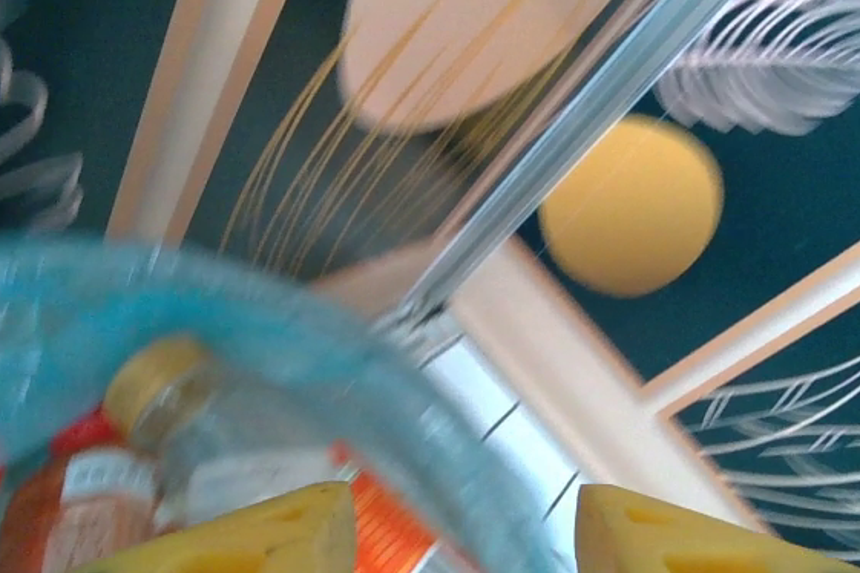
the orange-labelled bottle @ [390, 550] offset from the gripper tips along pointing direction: 6.6 cm
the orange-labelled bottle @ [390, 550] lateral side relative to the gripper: left
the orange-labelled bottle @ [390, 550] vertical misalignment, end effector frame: 8.6 cm down
